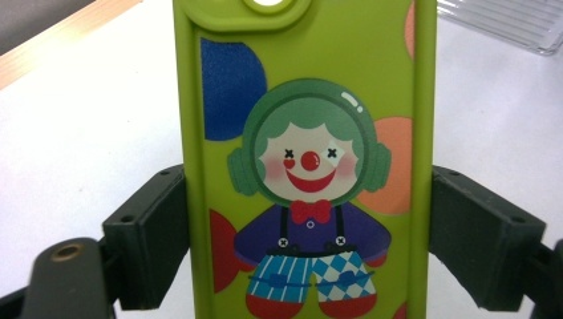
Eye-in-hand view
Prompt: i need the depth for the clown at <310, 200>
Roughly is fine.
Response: The clown at <310, 200> sits about 8 centimetres away.

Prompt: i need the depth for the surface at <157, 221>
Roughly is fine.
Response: The surface at <157, 221> sits about 7 centimetres away.

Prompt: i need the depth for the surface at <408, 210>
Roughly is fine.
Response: The surface at <408, 210> sits about 8 centimetres away.

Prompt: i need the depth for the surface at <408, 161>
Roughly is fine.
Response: The surface at <408, 161> sits about 8 centimetres away.

